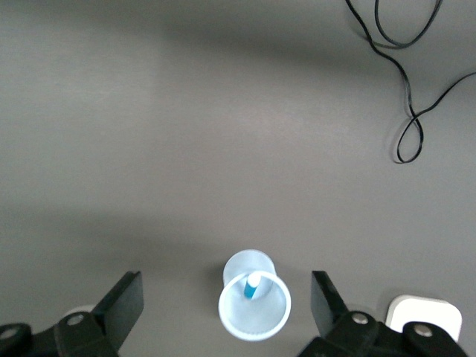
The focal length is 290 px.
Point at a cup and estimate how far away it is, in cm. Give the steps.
Position in the image: (254, 312)
Edges: (249, 340), (262, 253)
Size in pixels = √((262 - 249)² + (340 - 253)²) = 88 px
True size ≈ 12.7 cm
Depth = focal length × true size / size in pixels = 290 × 12.7 / 88 = 41.9 cm
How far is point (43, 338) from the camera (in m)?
0.104
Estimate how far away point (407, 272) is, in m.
0.474
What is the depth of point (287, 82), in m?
0.432
